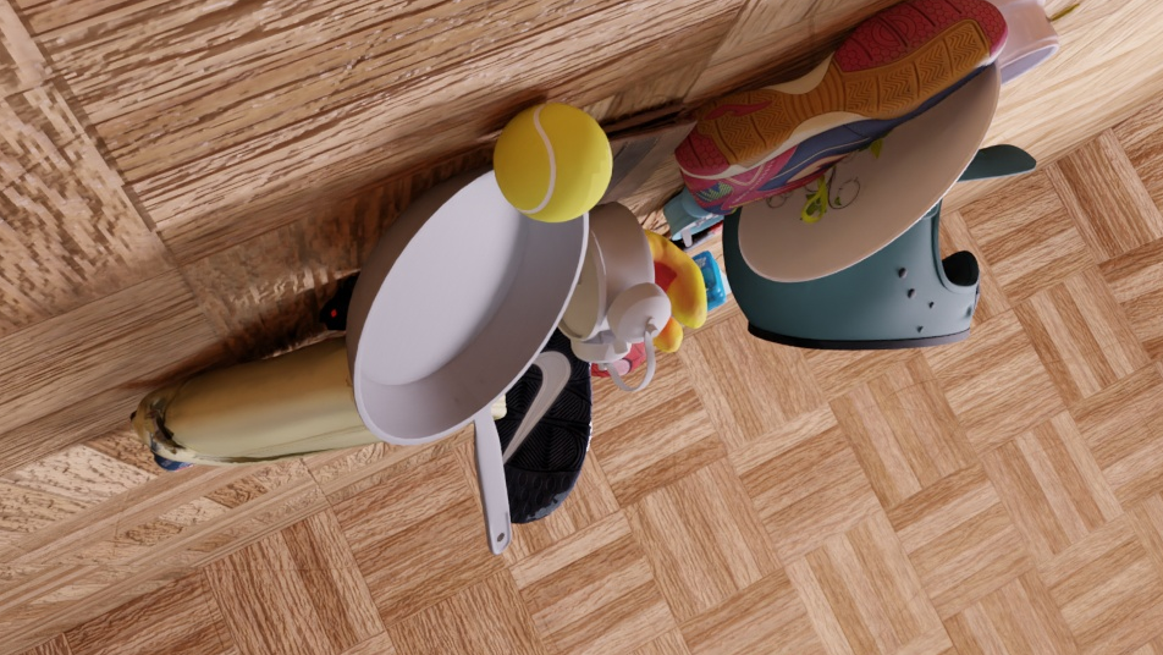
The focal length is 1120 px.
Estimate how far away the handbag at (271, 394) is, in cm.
83.1
